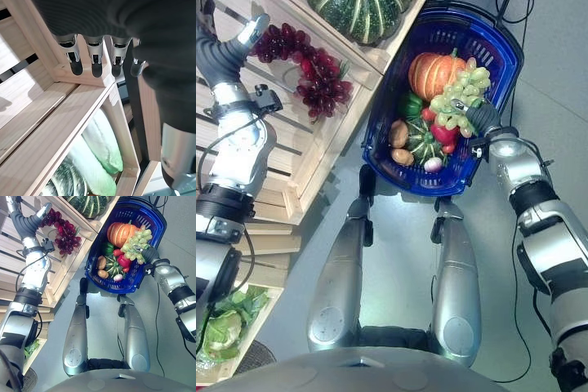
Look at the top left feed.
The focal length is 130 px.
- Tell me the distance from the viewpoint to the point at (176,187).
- 8cm
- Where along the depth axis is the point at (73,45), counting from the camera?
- 12cm
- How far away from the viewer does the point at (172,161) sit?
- 7cm
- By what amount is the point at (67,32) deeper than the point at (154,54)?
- 3cm
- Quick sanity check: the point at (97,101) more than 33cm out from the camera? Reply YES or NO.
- NO
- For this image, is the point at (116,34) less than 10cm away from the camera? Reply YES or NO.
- YES
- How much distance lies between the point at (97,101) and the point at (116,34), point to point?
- 15cm
